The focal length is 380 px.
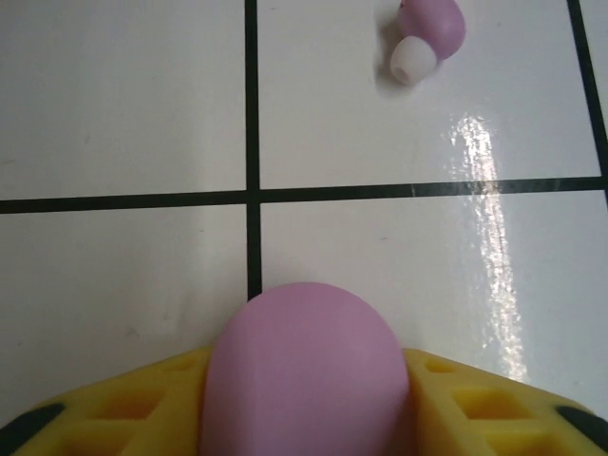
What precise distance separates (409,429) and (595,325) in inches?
2.52

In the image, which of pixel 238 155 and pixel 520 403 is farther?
pixel 238 155

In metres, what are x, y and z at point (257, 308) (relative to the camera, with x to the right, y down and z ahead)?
(-0.009, 0.016, 0.076)

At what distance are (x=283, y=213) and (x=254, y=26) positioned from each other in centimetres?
6.0

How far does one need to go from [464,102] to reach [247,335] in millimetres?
90

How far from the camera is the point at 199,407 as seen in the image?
0.07m

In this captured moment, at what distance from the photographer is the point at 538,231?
10.2 cm

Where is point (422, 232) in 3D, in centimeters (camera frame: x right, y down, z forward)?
(3.3, 0.1, 10.2)

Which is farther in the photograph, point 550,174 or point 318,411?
point 550,174

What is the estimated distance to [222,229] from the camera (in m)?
0.10

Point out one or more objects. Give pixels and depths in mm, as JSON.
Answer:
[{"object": "white tiled table", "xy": [124, 114], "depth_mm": 109}, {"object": "lilac oval plastic charging case", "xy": [304, 324], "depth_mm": 73}]

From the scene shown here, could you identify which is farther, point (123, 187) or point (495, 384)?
point (123, 187)

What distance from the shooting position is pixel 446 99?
11.0 centimetres

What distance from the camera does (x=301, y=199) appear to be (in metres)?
0.10

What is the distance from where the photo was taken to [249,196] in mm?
104

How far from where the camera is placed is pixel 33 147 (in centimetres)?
10.7

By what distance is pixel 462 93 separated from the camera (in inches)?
4.33

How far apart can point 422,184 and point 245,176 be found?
50mm
